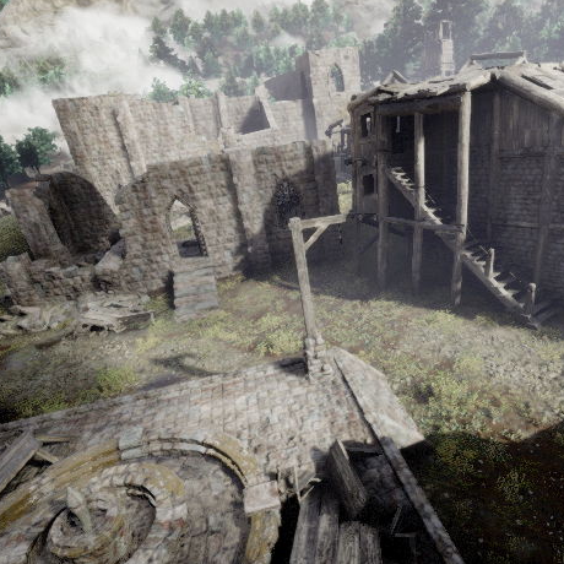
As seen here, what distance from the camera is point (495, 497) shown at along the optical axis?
8.41 meters

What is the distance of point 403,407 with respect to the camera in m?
12.0

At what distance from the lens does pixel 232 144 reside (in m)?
43.1

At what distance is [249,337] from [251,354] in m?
1.30

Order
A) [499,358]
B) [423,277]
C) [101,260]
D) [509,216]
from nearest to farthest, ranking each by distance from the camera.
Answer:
[499,358], [509,216], [423,277], [101,260]

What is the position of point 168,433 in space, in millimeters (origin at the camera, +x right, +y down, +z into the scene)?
(-2700, 3694, 9512)

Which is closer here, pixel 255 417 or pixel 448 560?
pixel 448 560

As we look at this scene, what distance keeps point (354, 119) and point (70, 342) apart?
18.7 m

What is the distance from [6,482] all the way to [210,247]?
1847cm

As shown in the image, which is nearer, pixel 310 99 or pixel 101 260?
pixel 101 260

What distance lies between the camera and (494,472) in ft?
29.7

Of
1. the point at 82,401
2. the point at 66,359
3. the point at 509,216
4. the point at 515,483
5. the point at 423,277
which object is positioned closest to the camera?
the point at 515,483

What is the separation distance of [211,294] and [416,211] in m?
12.3

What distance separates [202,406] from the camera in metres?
11.5

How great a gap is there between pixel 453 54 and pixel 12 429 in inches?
2983

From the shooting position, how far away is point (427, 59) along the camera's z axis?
60.8m

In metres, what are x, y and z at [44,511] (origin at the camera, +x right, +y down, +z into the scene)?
(-4.38, 4.32, 7.45)

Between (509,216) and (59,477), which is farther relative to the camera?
(509,216)

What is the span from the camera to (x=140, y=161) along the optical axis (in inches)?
1674

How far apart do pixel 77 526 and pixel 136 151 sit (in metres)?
40.7

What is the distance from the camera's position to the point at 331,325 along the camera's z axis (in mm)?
18411

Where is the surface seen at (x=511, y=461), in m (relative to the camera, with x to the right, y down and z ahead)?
(6.02, 4.70, 9.25)

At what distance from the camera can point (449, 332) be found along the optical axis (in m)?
15.8
